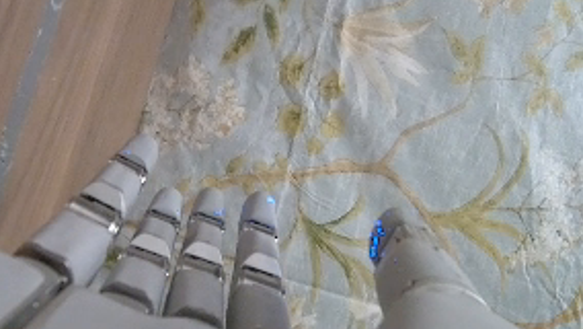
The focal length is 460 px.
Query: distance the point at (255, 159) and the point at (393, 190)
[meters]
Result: Looks like 0.148 meters.
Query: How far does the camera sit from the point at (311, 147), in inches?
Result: Maybe 19.5 inches.
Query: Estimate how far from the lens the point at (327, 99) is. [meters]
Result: Close to 0.504 meters.
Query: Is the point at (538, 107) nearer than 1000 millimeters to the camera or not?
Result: Yes
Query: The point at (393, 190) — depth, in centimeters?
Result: It's 50.1 centimeters away.
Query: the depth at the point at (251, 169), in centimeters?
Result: The depth is 48.6 centimeters.
